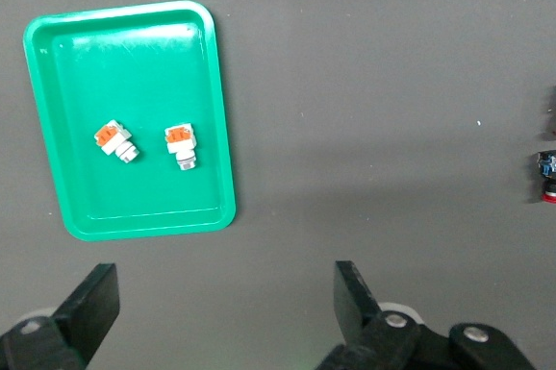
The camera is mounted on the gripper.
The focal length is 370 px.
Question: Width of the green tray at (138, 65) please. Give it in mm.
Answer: 264

